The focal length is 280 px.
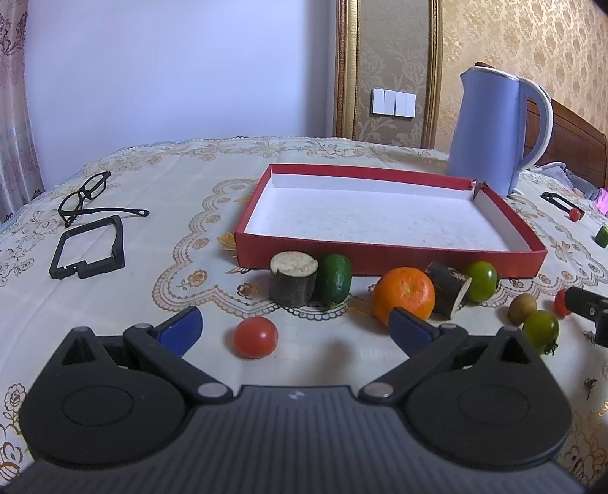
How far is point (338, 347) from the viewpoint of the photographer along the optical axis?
6.79 inches

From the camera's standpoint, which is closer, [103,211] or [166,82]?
[103,211]

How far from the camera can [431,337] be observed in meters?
0.09

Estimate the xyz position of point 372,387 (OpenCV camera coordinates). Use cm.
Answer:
(1.8, 3.5, 6.0)

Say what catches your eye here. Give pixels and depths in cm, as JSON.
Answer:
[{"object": "small cucumber", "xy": [333, 279], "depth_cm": 19.8}, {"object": "tray", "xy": [380, 252], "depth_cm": 21.3}, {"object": "green tomato", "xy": [480, 280], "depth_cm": 19.0}, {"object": "cut stump", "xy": [294, 279], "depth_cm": 18.6}, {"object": "brown fruit", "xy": [523, 308], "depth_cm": 16.8}, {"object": "red tomato", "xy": [255, 337], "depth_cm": 15.6}]

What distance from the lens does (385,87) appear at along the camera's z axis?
2.716 feet

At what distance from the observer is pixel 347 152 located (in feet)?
1.86

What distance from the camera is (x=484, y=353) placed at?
0.07m

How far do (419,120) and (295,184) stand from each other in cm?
78.0

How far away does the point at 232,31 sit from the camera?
734mm

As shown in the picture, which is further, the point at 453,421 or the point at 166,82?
the point at 166,82

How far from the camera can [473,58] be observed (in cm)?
82.7

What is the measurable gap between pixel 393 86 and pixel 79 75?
1138mm

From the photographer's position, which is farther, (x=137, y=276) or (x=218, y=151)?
(x=218, y=151)

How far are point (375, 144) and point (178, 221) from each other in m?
0.51

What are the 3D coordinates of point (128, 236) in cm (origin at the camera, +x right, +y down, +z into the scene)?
(-19.0, -0.5, 28.1)

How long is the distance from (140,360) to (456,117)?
48.95 inches

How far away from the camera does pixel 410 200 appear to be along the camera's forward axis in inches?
14.22
